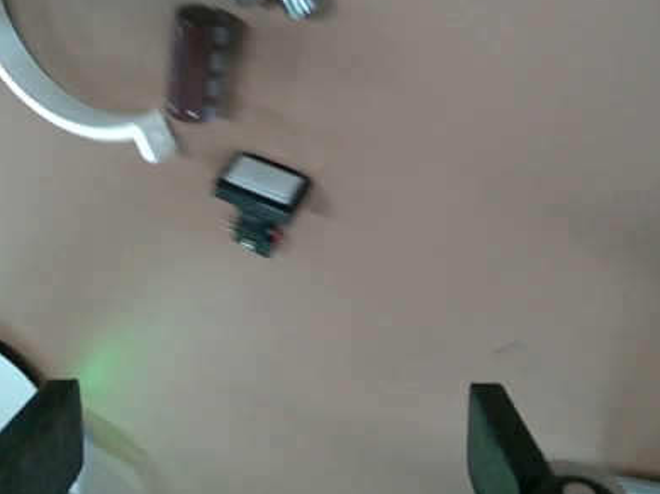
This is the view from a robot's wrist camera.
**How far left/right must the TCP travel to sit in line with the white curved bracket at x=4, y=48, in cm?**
left 18.6

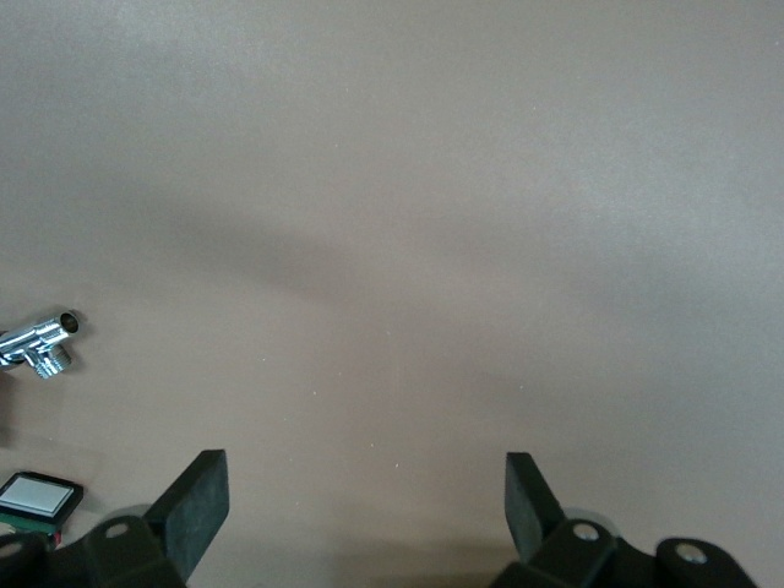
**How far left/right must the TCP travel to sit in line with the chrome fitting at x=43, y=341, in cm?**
left 21.7

